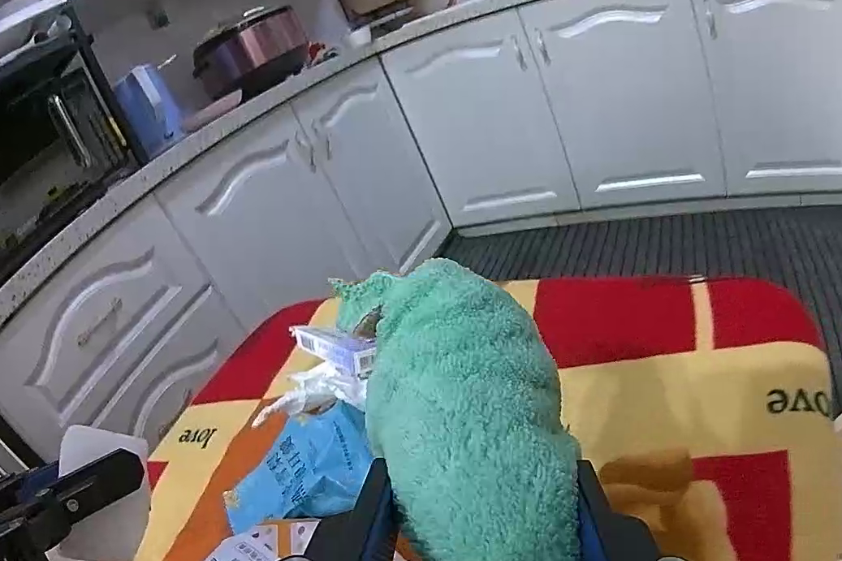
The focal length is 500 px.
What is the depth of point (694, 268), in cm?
118.3
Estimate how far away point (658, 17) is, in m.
0.999
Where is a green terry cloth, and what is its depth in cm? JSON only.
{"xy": [465, 400], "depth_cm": 10.8}
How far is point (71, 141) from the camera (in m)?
0.618
